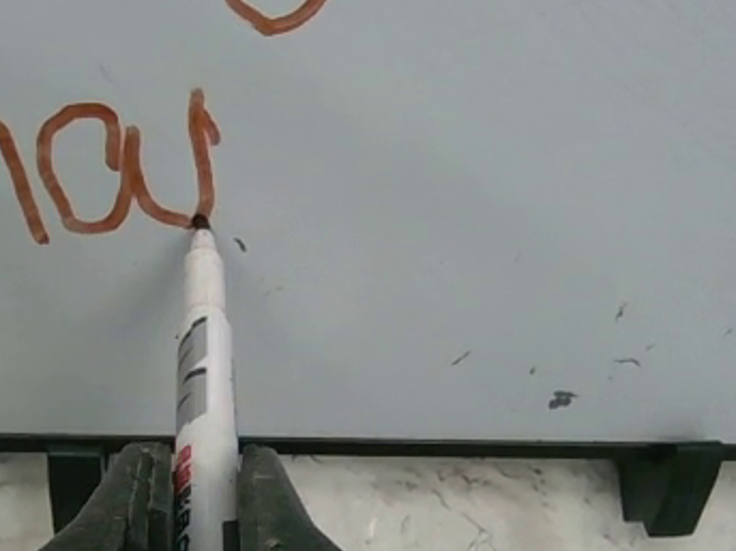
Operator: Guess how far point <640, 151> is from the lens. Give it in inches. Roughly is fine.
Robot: Roughly 8 in.
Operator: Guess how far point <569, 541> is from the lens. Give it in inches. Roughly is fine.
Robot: Roughly 11 in.
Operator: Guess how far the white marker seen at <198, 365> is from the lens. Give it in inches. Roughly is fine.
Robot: Roughly 6 in.
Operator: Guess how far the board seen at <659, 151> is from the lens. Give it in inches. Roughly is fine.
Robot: Roughly 8 in.
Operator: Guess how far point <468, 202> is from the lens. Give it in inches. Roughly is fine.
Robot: Roughly 8 in.
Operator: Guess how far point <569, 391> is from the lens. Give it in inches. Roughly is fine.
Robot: Roughly 9 in.
